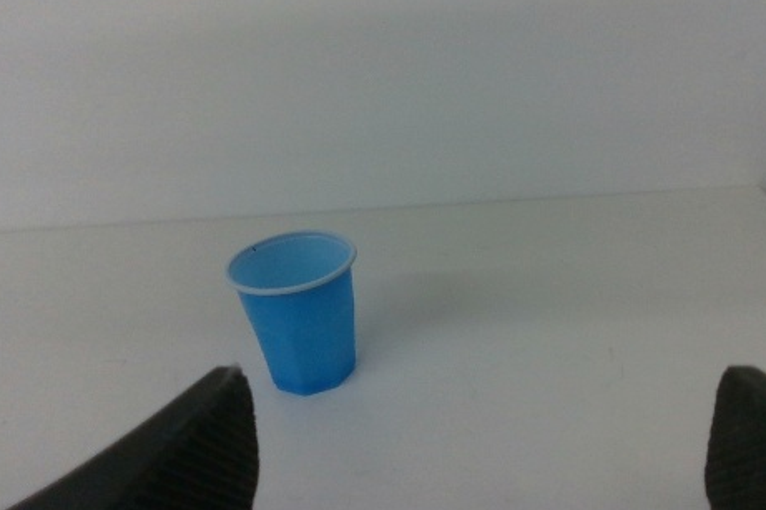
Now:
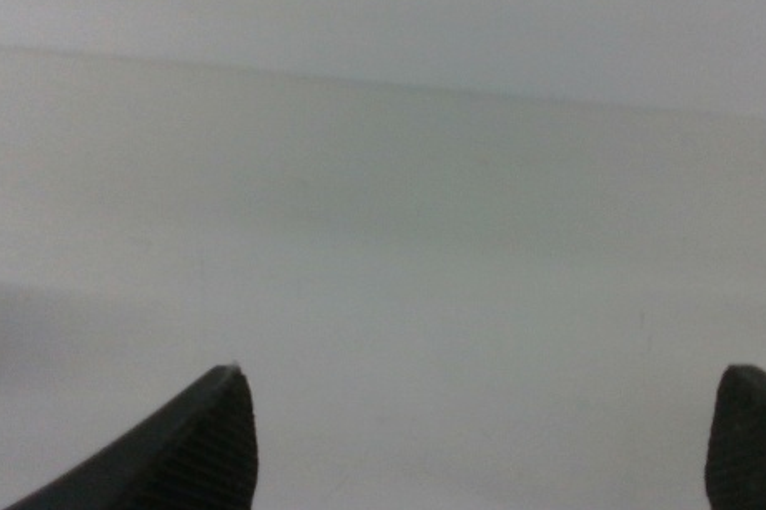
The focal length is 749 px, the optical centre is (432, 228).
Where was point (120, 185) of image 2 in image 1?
[101, 327]
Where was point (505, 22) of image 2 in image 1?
[447, 138]
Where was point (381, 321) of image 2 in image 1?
[359, 396]
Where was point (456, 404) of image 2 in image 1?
[439, 453]
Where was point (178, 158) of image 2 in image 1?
[156, 298]
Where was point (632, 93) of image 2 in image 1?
[575, 184]
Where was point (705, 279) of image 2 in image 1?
[667, 316]
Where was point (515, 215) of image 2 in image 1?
[480, 293]
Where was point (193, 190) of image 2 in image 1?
[171, 320]
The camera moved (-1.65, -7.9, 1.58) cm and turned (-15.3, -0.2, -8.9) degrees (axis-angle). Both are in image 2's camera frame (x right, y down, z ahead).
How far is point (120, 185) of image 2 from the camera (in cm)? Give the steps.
Same point in image 1: (101, 327)
Lens distortion: small
Corrected for the turn = (101, 327) rotated by (15.3, 0.2, 8.9) degrees = (105, 74)
Shift in y = 74 - 185 = -111 px
Pixels from centre = 74 - 228 = -154 px
Depth = (focal length * move down - pixels from centre * move ahead) / shift = (749 * (-7.9) - (-154) * 1.58) / (-111) = (-5917.1 - (-243.32)) / (-111) = -5673.78 / (-111) = 51.1 cm
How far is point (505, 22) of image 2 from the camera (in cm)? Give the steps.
Same point in image 1: (447, 138)
Lens distortion: small
Corrected for the turn = (447, 138) rotated by (15.3, 0.2, 8.9) degrees = (482, -72)
Shift in y = -72 - 22 = -94 px
Pixels from centre = -72 - 228 = -300 px
Depth = (focal length * move down - pixels from centre * move ahead) / shift = (749 * (-7.9) - (-300) * 1.58) / (-94) = (-5917.1 - (-474)) / (-94) = -5443.1 / (-94) = 57.9 cm
